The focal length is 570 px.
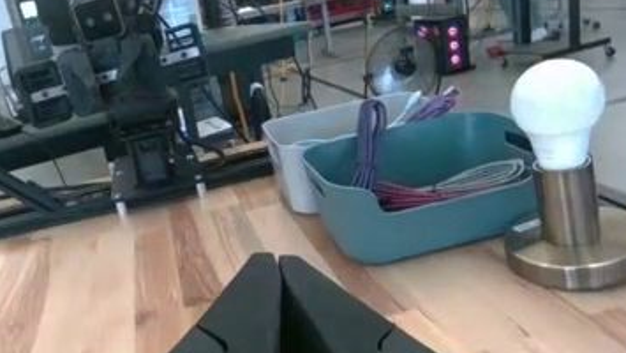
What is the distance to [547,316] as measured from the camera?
412 mm

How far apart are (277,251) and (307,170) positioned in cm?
8.3

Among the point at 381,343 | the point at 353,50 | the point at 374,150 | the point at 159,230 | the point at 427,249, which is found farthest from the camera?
the point at 353,50

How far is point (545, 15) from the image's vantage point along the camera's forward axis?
4710 mm

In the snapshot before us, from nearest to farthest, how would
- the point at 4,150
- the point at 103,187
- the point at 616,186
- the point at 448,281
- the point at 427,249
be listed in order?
the point at 448,281 → the point at 427,249 → the point at 103,187 → the point at 4,150 → the point at 616,186

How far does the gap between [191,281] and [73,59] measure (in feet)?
0.79

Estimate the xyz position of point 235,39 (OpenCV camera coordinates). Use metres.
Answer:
(-0.158, -0.274, 1.145)

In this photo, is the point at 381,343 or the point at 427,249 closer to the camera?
the point at 381,343

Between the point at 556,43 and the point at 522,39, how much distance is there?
0.877 ft

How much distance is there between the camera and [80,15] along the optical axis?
0.53 metres

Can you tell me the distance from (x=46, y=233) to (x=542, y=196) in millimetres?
557

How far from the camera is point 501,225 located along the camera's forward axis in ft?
1.69

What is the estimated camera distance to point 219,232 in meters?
0.62

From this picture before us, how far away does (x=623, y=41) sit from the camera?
5069 millimetres

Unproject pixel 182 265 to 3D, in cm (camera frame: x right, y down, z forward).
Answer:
(-12.9, 8.7, 55.2)

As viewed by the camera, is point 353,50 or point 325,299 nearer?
point 325,299

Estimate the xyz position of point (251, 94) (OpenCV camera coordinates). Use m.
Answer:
(-0.175, -0.227, 1.590)

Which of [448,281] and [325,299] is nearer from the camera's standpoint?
[325,299]

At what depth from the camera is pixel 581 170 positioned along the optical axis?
436mm

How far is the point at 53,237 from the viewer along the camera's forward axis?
26.40 inches

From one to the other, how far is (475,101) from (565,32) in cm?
151.8

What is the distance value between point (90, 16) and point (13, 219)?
31.7cm

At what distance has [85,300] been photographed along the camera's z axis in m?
0.51
